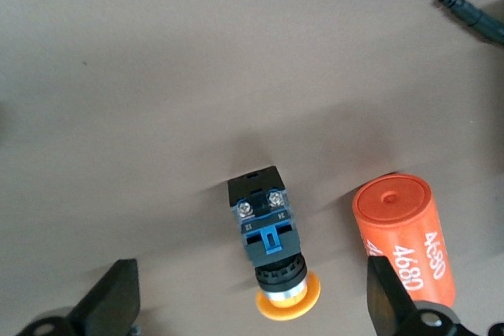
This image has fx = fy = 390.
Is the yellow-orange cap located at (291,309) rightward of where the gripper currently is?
yep
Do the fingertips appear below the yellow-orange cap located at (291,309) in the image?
nope
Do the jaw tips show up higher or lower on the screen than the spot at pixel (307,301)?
higher
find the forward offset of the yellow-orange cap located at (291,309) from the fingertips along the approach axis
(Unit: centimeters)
4.9 cm
